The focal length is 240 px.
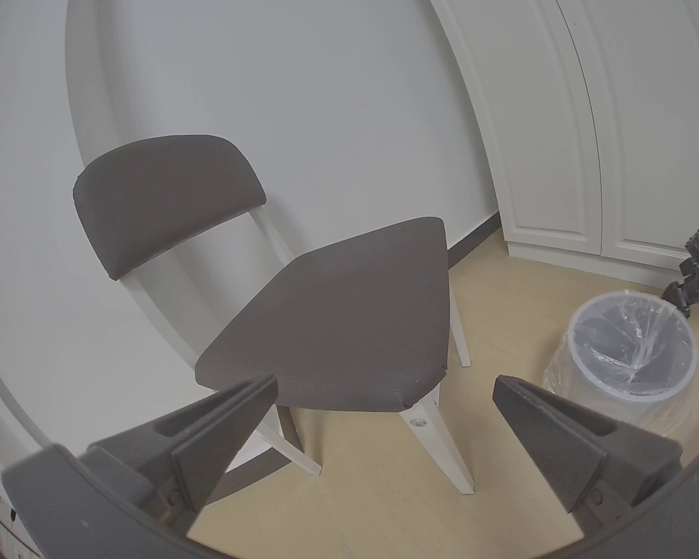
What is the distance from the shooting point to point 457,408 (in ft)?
1.70

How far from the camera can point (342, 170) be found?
2.443 feet

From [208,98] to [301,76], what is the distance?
0.965 ft

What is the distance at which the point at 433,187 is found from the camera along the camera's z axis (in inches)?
35.44

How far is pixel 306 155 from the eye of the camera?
27.12 inches

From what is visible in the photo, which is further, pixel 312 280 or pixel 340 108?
pixel 340 108

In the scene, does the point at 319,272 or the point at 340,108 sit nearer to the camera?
the point at 319,272

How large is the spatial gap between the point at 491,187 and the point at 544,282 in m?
0.62

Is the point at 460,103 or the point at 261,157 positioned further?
the point at 460,103

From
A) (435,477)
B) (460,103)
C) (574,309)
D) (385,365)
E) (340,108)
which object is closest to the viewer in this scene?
(385,365)

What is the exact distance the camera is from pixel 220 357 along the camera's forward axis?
310 mm

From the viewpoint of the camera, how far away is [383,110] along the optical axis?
737mm

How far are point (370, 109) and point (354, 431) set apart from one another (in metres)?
1.02

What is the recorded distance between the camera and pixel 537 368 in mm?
479

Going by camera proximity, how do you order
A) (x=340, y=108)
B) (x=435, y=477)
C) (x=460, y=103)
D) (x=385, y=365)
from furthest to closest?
1. (x=460, y=103)
2. (x=340, y=108)
3. (x=435, y=477)
4. (x=385, y=365)

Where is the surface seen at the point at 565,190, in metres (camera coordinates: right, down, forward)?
(0.673, -0.274, 0.532)

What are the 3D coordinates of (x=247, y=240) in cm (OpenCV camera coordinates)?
(-30.4, -11.1, 68.6)

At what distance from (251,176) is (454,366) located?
734 mm

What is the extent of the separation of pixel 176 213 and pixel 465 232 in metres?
1.09

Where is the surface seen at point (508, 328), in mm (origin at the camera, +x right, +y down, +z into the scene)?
(482, 160, 628)

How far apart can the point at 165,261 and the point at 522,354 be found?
0.97m

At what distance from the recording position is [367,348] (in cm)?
21.1

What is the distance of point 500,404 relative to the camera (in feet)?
0.27
